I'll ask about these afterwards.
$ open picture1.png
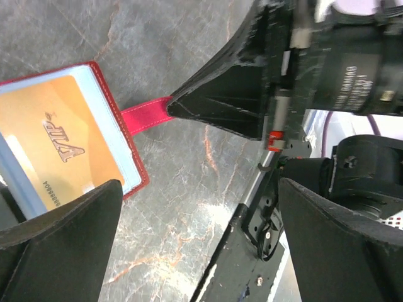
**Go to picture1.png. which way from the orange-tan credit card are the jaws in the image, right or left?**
Right

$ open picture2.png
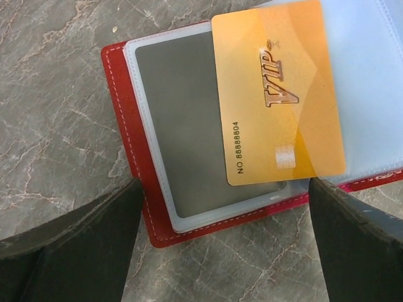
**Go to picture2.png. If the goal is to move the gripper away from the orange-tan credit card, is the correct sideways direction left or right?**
Left

